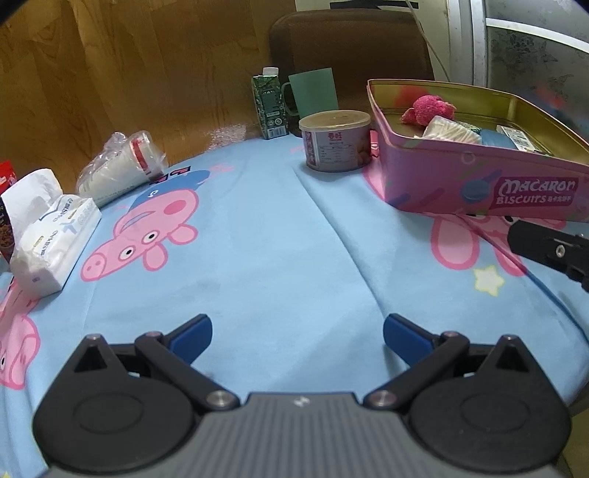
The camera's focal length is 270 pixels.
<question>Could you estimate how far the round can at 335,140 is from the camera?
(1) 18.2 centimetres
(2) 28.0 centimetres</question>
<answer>(2)</answer>
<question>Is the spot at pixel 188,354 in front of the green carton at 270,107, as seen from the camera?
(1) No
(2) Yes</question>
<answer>(2)</answer>
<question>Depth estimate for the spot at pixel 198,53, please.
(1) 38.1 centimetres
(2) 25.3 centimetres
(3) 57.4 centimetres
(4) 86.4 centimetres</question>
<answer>(1)</answer>
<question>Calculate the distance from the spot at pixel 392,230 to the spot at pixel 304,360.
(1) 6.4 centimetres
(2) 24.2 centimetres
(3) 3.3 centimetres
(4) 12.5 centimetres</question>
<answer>(4)</answer>
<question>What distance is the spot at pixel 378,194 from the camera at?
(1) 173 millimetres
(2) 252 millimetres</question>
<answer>(2)</answer>
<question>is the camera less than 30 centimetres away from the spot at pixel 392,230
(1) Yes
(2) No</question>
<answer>(1)</answer>
